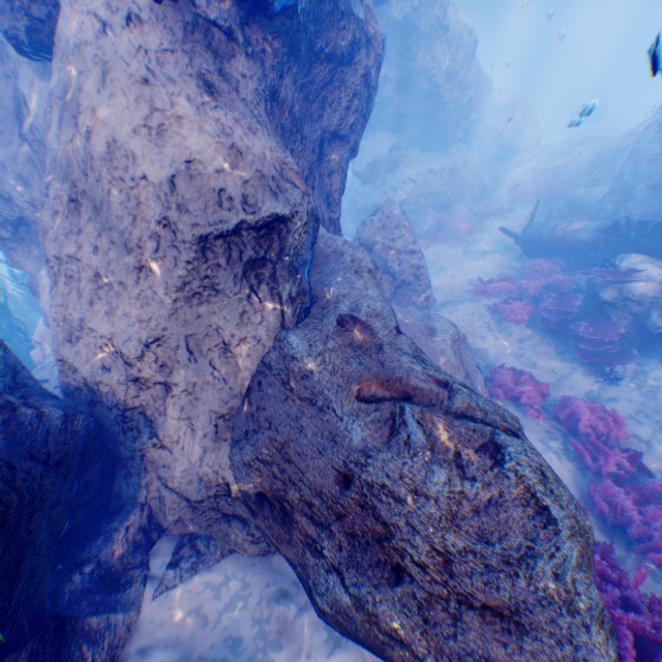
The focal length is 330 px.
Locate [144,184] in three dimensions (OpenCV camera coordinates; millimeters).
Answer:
(-2333, -1829, 4137)

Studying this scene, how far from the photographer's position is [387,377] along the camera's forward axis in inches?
164

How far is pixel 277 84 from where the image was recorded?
5816 millimetres

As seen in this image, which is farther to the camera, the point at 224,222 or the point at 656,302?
the point at 656,302

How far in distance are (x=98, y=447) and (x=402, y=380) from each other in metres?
4.29

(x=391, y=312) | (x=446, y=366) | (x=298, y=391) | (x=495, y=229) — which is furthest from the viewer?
(x=495, y=229)

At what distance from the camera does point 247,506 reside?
4176mm

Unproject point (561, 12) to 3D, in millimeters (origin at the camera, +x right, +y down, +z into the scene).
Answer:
(28291, -39098, 40688)

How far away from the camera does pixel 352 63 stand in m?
7.28

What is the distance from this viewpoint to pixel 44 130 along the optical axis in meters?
6.69

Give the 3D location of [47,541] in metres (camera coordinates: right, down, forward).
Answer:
(-2.85, 2.12, 3.33)

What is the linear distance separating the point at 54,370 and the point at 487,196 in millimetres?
23993

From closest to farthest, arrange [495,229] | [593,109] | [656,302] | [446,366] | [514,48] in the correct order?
1. [446,366]
2. [656,302]
3. [593,109]
4. [495,229]
5. [514,48]

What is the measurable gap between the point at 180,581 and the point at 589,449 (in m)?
7.76

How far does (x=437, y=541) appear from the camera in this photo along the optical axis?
2.88 m

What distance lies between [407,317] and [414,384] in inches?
209

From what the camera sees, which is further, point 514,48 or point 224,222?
point 514,48

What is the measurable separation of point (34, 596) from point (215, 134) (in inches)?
212

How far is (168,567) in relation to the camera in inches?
174

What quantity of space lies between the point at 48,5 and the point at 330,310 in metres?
6.72

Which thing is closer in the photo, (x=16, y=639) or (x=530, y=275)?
(x=16, y=639)

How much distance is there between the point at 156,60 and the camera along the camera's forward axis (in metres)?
4.26

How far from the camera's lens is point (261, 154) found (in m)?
4.57
